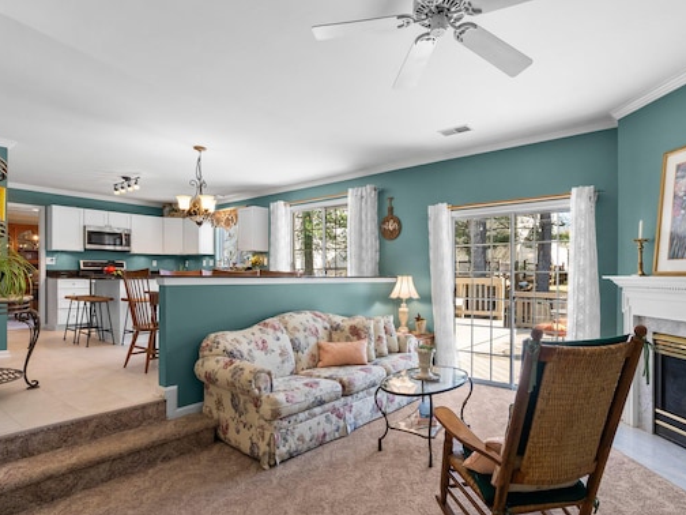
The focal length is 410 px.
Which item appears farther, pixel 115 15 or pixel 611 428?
pixel 115 15

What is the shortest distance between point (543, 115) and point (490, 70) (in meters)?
1.13

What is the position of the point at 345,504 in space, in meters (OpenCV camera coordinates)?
(0.02, 1.45, 2.35)

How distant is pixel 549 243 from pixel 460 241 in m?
1.07

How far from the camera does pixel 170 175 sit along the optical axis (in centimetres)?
643

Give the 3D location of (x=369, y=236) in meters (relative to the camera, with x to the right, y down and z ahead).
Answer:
(0.39, -0.30, 5.76)

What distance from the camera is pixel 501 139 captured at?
14.7 feet

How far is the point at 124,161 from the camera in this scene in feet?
18.7

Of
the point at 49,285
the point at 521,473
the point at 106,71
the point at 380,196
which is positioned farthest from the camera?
the point at 49,285

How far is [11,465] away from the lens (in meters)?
2.54

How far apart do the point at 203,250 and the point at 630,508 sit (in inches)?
316

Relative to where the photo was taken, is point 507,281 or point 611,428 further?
point 507,281

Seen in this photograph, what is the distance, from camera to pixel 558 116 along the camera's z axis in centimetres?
376

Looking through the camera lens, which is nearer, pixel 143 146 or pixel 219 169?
pixel 143 146

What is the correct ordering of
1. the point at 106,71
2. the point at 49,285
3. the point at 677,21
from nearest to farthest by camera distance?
the point at 677,21, the point at 106,71, the point at 49,285

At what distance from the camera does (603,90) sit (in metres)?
3.21

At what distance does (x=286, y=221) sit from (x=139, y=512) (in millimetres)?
5222

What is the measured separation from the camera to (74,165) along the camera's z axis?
19.4 feet

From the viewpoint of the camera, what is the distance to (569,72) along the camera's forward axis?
295 centimetres

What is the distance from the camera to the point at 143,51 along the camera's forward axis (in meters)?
2.88

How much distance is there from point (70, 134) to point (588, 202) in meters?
5.44

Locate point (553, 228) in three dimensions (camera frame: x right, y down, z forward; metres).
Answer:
(2.32, -0.32, 4.30)

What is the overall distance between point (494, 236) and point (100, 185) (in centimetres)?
645
